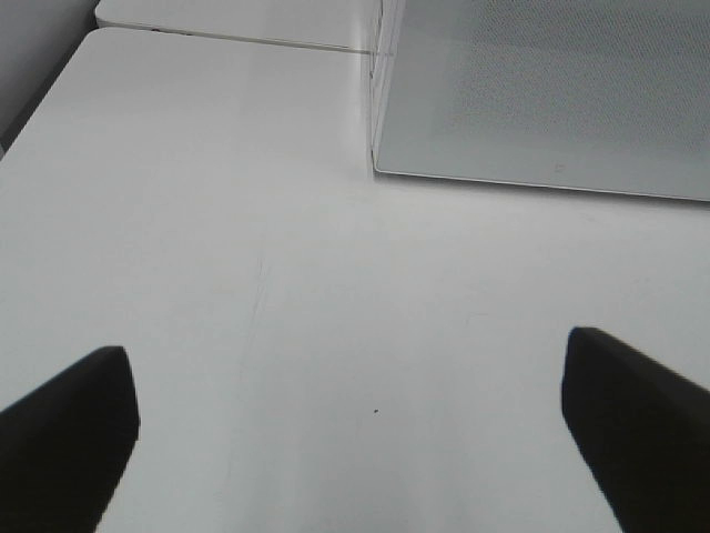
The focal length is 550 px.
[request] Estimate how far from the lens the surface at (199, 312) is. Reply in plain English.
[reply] Roughly 40.1 cm.
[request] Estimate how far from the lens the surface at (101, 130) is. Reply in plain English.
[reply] Roughly 53.8 cm.
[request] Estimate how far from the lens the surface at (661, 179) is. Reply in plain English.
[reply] Roughly 48.0 cm.
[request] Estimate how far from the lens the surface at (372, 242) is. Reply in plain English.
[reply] Roughly 45.7 cm.
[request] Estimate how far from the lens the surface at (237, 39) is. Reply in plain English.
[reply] Roughly 66.8 cm.
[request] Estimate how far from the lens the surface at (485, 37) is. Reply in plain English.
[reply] Roughly 39.4 cm.
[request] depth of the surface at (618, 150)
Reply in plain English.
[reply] Roughly 46.0 cm from the viewpoint.
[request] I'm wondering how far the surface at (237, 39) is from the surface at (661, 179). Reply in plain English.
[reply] They're about 48.8 cm apart.
